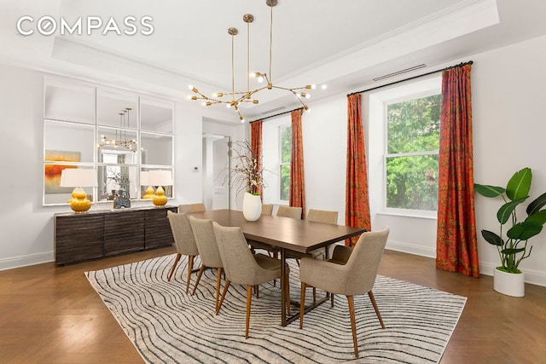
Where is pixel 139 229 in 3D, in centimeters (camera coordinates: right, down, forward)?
(-224, 80, 445)

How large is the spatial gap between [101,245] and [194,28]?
11.2 feet

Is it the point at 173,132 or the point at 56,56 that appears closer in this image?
the point at 56,56

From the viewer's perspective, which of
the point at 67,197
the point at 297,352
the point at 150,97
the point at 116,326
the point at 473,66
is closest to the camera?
the point at 297,352

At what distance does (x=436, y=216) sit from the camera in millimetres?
4117

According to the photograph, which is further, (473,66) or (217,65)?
(217,65)

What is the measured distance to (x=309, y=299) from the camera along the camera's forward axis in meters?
2.71

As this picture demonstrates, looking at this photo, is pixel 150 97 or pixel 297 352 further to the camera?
pixel 150 97

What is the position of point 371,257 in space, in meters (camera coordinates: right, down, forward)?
(0.72, 0.56, 1.94)

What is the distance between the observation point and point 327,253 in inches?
109

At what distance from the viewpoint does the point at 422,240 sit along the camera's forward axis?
417cm

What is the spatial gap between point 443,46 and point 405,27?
508mm

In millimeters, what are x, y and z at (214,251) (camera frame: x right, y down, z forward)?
(-554, 663, 2514)

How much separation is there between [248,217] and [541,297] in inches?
123

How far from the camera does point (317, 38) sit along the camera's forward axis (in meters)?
3.61

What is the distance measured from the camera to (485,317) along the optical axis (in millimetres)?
2324

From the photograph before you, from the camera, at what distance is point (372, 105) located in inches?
181

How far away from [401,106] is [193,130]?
13.4 ft

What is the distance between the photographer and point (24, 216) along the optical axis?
3.82 meters

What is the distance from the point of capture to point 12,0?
8.16 ft

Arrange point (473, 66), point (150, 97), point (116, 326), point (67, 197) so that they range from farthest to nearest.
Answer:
point (150, 97)
point (67, 197)
point (473, 66)
point (116, 326)

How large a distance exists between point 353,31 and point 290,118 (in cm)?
297

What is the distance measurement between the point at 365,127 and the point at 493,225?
2278 millimetres
